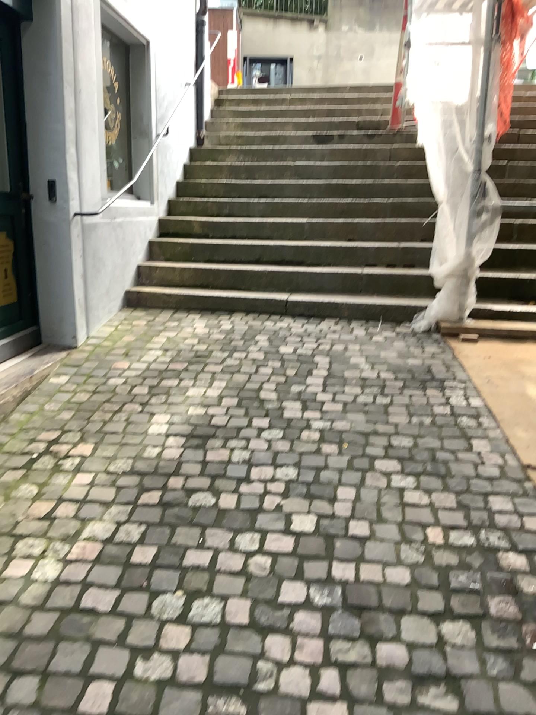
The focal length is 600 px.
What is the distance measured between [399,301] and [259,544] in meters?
2.65

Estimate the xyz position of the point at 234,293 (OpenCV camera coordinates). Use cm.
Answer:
(-25, -43, 457)

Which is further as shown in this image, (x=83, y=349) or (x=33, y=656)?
(x=83, y=349)

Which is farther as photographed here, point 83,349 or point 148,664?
point 83,349

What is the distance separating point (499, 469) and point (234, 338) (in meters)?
1.92

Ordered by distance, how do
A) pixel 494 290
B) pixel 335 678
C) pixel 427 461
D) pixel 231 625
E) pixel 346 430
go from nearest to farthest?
pixel 335 678
pixel 231 625
pixel 427 461
pixel 346 430
pixel 494 290

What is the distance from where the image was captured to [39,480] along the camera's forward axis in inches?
94.0

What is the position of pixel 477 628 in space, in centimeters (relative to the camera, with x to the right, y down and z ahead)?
(60, 79, 169)

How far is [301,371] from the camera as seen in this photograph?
3.35 meters

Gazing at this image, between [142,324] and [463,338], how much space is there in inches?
83.5

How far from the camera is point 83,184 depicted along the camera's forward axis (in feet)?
12.2

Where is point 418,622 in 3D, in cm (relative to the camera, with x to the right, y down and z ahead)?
(44, 78, 171)

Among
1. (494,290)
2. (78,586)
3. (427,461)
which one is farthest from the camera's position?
(494,290)

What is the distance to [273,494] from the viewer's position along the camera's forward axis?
7.50 ft

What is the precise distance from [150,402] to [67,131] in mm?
1733

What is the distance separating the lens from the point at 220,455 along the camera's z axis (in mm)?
2549

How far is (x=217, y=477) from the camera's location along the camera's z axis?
239 centimetres

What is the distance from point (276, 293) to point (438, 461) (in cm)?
235

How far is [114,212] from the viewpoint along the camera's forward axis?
4.14m

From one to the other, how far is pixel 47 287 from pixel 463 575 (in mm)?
2816

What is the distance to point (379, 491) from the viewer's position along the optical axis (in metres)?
2.29

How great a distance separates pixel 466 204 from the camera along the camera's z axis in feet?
15.0

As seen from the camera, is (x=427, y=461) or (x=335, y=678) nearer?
(x=335, y=678)
